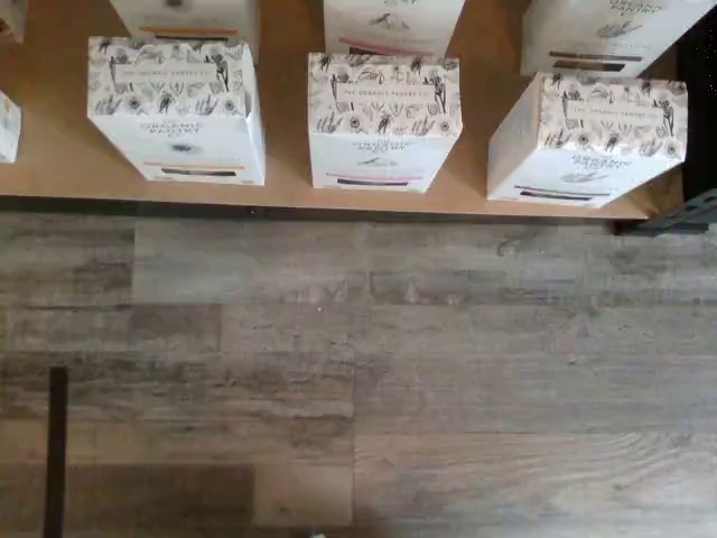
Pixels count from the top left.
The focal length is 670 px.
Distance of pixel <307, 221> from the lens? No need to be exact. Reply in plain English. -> About 30 inches.
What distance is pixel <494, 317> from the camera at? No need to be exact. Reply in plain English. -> Its depth is about 30 inches.
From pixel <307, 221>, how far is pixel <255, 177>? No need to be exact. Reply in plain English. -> Estimated: 4 inches.
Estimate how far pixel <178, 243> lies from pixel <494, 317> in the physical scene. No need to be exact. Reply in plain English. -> Estimated: 14 inches.
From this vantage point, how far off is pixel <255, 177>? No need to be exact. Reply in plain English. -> Maybe 27 inches.
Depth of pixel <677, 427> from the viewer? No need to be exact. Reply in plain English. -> Roughly 30 inches.
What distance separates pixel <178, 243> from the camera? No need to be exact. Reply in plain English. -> Somewhere near 30 inches.
